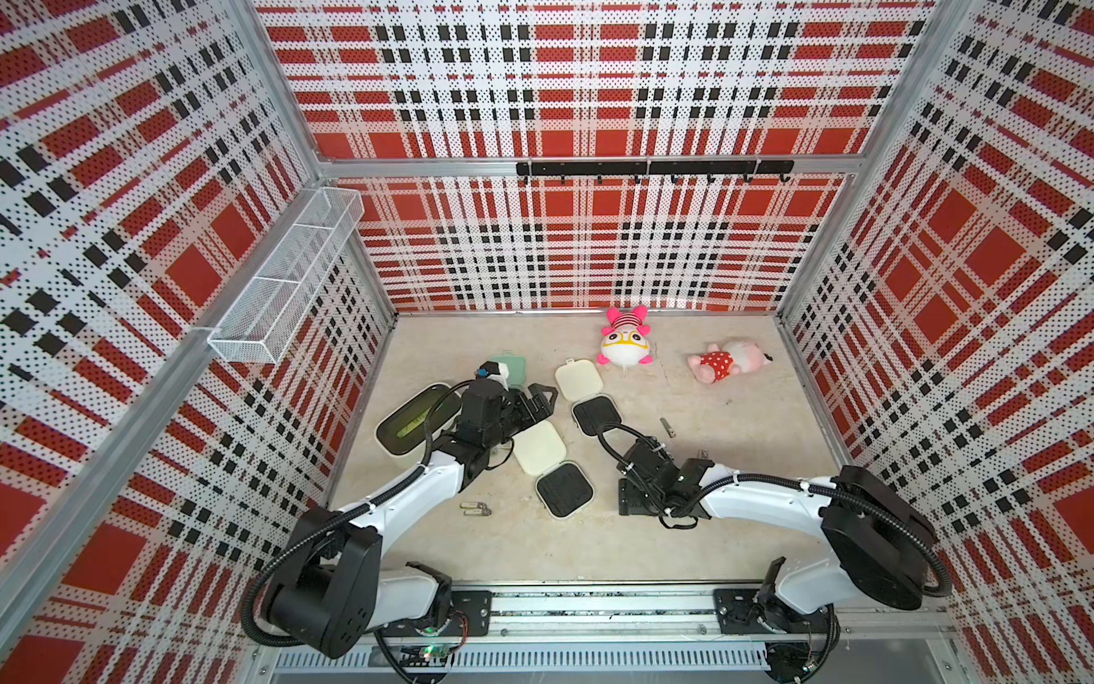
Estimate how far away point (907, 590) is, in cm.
42.2
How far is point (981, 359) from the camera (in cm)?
68.0
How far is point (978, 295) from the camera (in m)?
0.680
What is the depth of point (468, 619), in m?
0.741
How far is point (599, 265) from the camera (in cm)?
116.4
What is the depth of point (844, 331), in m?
1.019
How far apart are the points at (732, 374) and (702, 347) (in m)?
0.130
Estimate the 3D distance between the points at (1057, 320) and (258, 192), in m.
1.280
